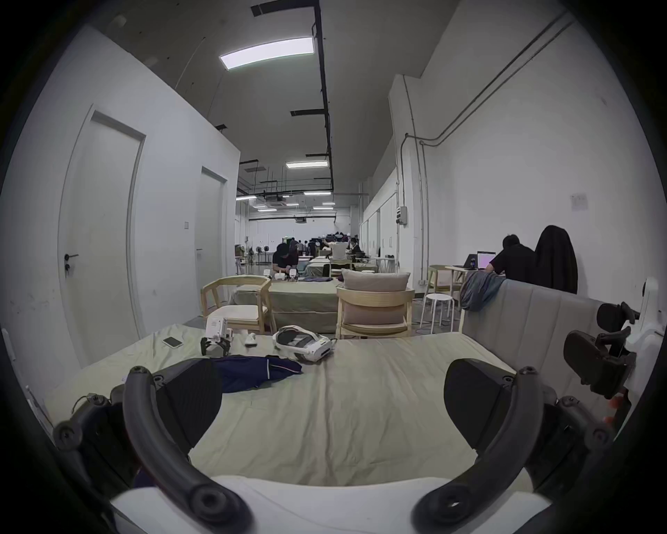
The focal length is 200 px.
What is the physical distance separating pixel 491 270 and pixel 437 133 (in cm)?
345.9

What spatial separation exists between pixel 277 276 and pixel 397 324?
7.006 ft

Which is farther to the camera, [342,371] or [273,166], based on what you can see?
[273,166]

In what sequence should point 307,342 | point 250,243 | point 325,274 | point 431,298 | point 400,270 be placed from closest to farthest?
point 307,342, point 431,298, point 400,270, point 325,274, point 250,243

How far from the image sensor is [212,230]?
2998mm

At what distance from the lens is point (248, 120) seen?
194.06 inches

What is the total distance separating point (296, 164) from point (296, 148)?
8.702ft

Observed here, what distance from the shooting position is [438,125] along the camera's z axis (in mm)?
3067

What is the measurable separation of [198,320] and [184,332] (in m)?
1.682

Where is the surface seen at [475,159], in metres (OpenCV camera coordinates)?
(2.192, -1.676, 2.245)

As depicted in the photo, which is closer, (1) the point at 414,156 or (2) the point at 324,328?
(2) the point at 324,328

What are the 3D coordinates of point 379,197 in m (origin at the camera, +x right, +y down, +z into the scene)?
(1.559, -2.375, 6.372)

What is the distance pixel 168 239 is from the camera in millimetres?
1873

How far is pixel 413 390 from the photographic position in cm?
59.1

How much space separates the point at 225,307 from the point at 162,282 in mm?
1073

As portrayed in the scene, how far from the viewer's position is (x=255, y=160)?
25.762ft

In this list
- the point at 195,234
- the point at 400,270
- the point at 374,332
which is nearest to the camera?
the point at 374,332

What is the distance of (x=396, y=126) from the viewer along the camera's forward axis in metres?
4.013

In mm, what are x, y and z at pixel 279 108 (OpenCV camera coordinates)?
(-1639, -4841, 4592)

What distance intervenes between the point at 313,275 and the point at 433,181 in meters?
3.841

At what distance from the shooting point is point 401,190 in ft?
13.686

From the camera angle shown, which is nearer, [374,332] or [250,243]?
[374,332]

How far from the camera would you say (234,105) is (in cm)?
401.6
